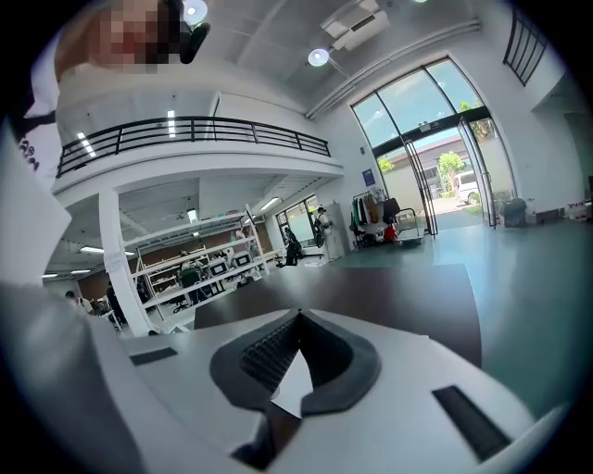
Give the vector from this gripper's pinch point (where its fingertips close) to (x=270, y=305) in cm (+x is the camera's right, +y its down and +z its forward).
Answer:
(-14.0, 26.2, 53.3)

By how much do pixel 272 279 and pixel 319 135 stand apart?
4.764 m

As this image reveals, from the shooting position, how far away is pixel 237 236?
92.05 inches

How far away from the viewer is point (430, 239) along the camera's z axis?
246.1 centimetres

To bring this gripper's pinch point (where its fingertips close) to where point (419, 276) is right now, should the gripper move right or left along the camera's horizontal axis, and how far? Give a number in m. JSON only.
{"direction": "right", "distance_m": 0.474}

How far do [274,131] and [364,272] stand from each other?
3559 mm

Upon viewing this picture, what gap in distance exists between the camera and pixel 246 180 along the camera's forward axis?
2.987 meters

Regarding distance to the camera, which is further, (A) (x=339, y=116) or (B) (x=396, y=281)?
(A) (x=339, y=116)

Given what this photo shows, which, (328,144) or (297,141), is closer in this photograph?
(297,141)

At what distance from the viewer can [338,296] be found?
0.546m

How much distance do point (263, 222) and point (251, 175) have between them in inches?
129.44

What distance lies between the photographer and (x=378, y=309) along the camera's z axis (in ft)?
1.275

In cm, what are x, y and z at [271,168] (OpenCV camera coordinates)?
(-51.6, -134.0, 236.7)

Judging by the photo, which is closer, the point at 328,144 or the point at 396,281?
the point at 396,281

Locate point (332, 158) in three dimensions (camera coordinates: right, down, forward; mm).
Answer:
(900, -2302, 3526)

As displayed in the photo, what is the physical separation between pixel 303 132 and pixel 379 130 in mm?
2144

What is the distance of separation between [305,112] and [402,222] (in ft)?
14.516

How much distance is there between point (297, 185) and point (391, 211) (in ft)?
9.868

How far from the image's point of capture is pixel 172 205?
2547 mm

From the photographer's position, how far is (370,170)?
3302mm

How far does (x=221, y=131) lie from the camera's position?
6.516ft

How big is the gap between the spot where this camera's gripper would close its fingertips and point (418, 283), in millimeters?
540

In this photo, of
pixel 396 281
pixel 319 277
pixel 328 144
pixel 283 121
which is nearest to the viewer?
pixel 396 281

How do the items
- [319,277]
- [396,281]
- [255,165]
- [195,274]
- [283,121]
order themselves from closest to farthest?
[396,281] → [319,277] → [195,274] → [255,165] → [283,121]

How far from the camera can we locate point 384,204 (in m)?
3.040

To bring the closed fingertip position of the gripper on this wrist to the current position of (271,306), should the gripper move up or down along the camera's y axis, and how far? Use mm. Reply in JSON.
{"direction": "down", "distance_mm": 260}

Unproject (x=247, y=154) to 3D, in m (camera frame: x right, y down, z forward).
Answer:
(-0.892, -1.484, 2.079)
